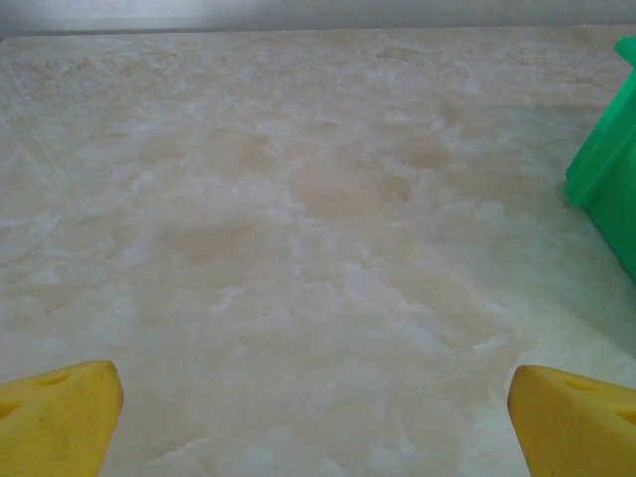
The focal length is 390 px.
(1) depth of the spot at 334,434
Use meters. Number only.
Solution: 0.145
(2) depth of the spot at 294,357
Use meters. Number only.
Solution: 0.165
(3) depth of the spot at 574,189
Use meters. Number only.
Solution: 0.218
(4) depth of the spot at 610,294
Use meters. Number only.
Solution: 0.186
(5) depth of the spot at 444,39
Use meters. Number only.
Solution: 0.371
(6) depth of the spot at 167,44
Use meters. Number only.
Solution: 0.360
